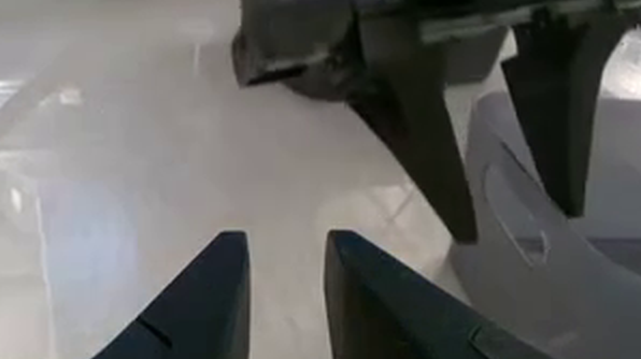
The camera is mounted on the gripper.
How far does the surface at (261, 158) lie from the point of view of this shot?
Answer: Approx. 16.2 in.
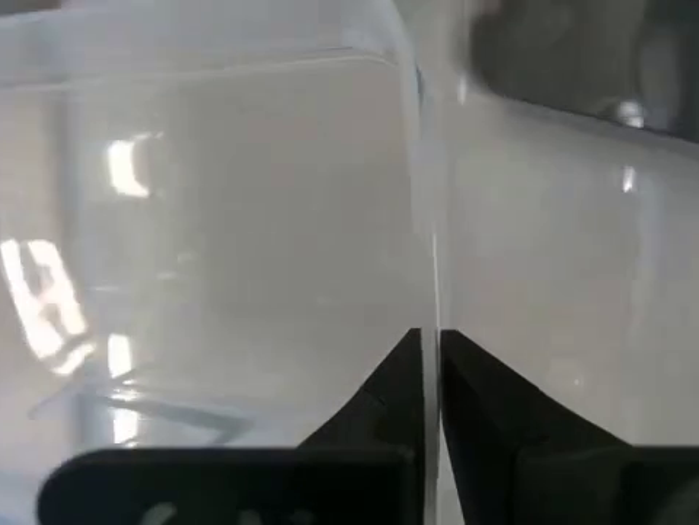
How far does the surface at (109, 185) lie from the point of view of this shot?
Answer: Approx. 11.9 in.
